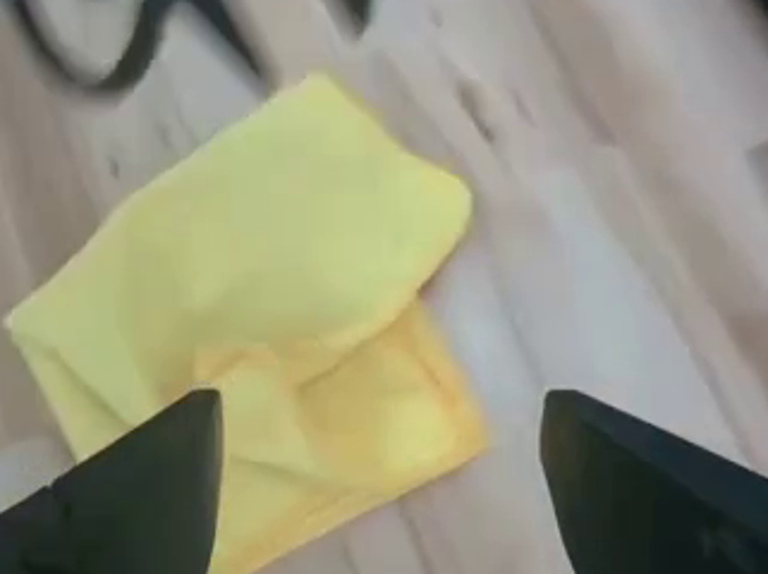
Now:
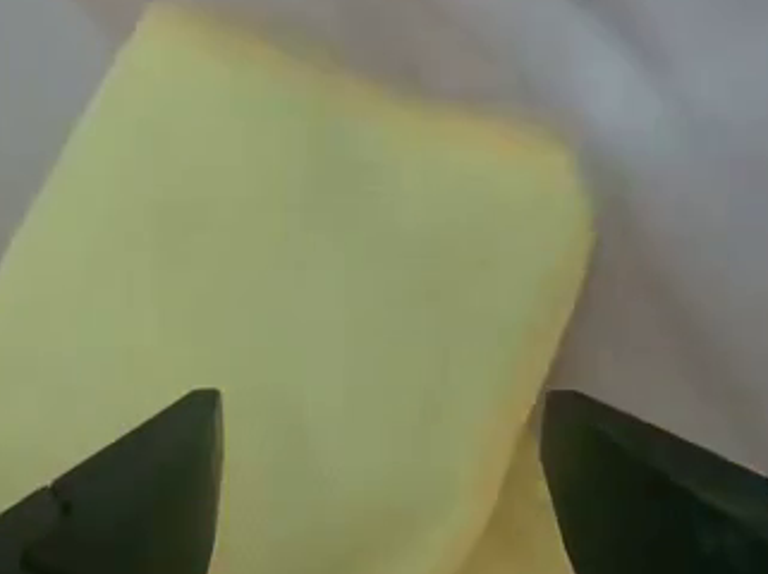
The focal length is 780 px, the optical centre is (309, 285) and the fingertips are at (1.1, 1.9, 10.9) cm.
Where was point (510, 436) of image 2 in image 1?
[416, 287]
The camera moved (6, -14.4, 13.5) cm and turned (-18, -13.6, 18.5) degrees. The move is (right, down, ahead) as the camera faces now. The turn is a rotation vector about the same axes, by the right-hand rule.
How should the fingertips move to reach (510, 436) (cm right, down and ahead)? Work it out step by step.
Same point in image 1: (416, 287)
Lens distortion: small
Corrected for the turn = (416, 287) rotated by (18, 13.6, -18.5) degrees = (577, -43)
Disparity in y = -43 − 436 = -479 px
Pixels from centre = -43 − 285 = -328 px
Depth = (focal length × move down − pixels from centre × move ahead) / disparity = (780 × (-14.4) − (-328) × 13.5) / (-479) = (-11232 − (-4428)) / (-479) = -6804 / (-479) = 14.2 cm
Right of the camera = (x − centre x) × depth / focal length = (510 − 309) × 14.2 / 780 = 3.7 cm
Down from the camera = (y − centre y) × depth / focal length = (436 − 285) × 14.2 / 780 = 2.7 cm
Offset = (right, down, depth) − fingertips = (3.7, 2.7, 14.2) − (1.1, 1.9, 10.9) = (2.6, 0.8, 3.3) cm
If I closed now, would that point be between the fingertips? no
